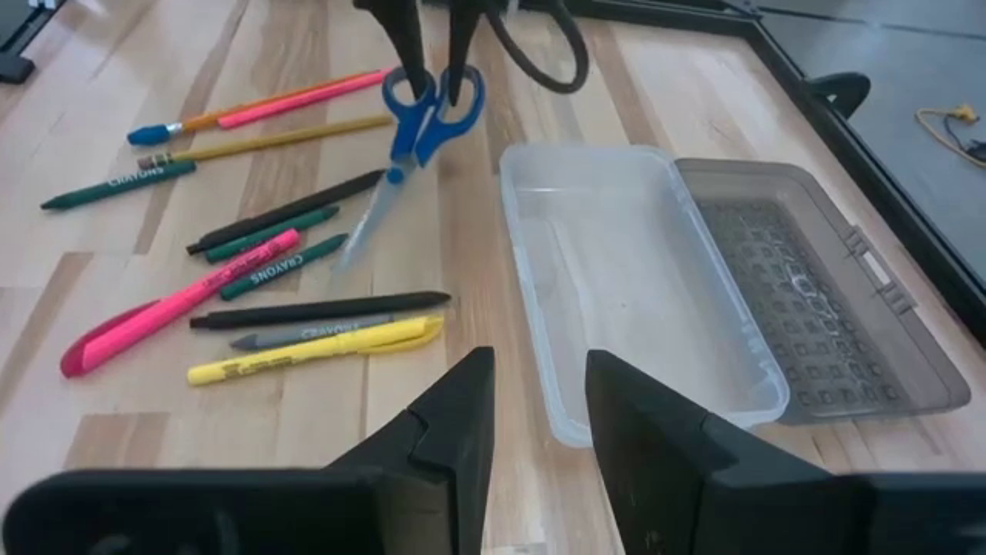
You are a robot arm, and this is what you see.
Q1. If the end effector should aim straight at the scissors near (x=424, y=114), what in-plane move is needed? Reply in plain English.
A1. You'd go 5.9 centimetres left and 4.2 centimetres up.

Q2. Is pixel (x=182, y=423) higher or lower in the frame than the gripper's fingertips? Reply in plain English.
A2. Pixel (x=182, y=423) is lower in the frame.

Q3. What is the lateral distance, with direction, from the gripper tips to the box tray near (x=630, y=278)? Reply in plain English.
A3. Estimate: 8.1 centimetres right.

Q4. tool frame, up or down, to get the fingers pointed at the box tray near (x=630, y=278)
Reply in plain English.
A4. Shift down.

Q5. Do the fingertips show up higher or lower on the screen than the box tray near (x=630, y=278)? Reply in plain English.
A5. In the image, the fingertips appear lower than the box tray near (x=630, y=278).

